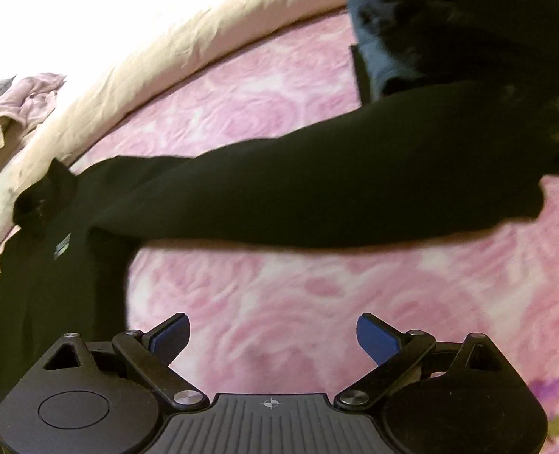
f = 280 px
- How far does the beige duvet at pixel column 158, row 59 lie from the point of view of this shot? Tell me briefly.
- That's 406 millimeters.
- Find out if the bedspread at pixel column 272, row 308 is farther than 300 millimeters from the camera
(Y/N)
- N
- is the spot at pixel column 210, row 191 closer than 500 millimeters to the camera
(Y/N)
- Y
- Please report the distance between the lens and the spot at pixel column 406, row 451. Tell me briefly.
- Around 35 millimeters.
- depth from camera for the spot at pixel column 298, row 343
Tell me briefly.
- Roughly 207 millimeters.
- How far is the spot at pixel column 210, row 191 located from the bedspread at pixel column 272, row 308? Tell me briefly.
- 115 millimeters
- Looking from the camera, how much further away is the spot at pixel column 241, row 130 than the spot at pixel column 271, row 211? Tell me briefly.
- 107 millimeters behind.
